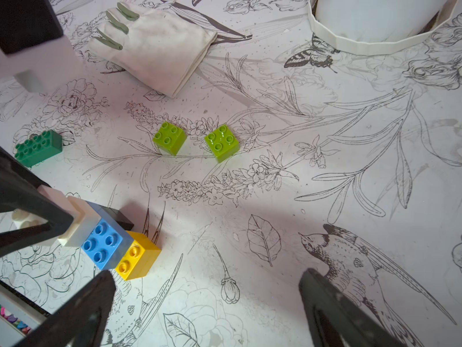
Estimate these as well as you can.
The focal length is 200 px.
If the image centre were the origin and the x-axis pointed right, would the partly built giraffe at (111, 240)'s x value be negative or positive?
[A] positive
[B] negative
[B]
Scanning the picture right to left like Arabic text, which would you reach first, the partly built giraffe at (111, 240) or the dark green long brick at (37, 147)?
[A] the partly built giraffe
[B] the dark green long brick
[A]
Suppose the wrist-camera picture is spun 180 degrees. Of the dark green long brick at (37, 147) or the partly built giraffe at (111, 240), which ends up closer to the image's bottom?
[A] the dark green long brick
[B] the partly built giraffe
[A]
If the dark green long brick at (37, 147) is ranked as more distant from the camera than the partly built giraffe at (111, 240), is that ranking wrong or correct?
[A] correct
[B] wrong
[A]
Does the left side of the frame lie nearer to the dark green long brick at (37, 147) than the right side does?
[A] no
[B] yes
[B]
